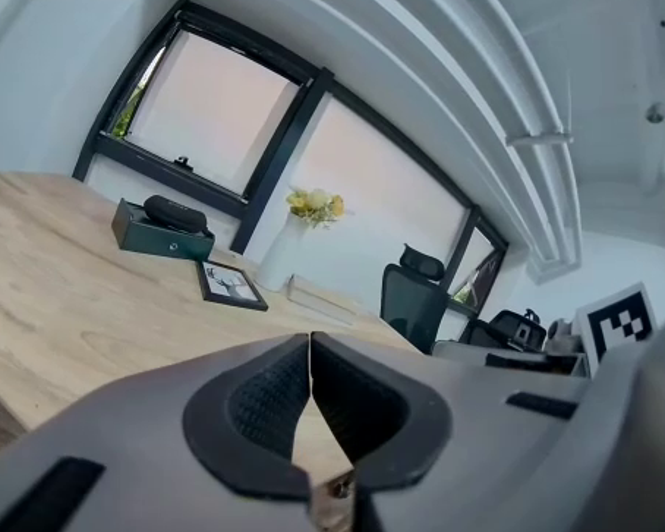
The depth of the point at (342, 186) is 1249 millimeters.
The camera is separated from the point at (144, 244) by 383 millimeters.
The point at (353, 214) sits 1337 millimeters from the camera.
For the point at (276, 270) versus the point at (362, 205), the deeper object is the point at (362, 205).
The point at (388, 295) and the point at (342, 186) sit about 674 millimeters from each other.
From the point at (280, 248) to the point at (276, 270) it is 64 millimeters.
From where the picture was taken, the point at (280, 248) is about 612 millimeters away.
